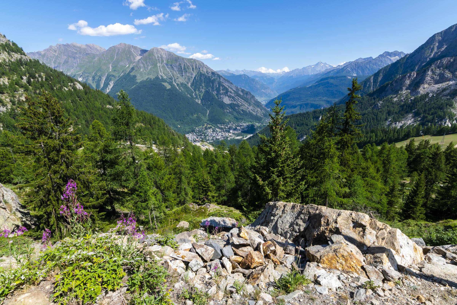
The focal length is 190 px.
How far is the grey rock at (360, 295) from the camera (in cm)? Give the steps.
Opposite edges: (353, 294), (365, 294)
True span ≈ 29.9 cm
Span in the image = 365 − 353 = 12 px
Distance = focal length × true span / span in the image = 190 × 29.9 / 12 = 473.4 cm
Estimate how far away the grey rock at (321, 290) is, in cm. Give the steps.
Opposite edges: (314, 287), (328, 290)
True span ≈ 35.2 cm
Span in the image = √((328 − 314)² + (290 − 287)²) = 14 px
Distance = focal length × true span / span in the image = 190 × 35.2 / 14 = 477.7 cm
